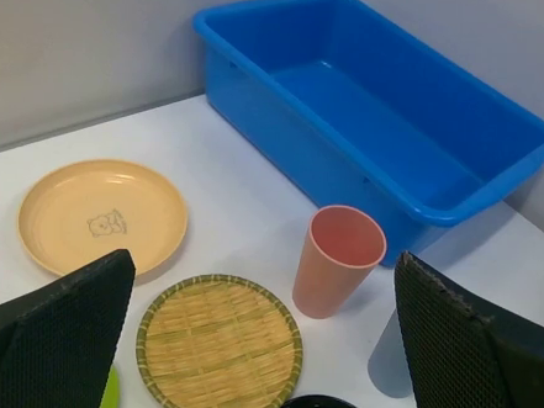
Q1. I'd like the distance from the camera to the point at (348, 111). (in centimeters) Leave out the unit.
A1. 91.2

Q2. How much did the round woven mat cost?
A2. Can't tell from the photo.

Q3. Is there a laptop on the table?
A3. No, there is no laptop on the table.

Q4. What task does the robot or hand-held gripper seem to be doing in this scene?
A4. It seems to be picking up or sorting tableware on a white table, perhaps to put it in a container.

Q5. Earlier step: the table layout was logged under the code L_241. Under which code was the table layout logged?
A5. L_241

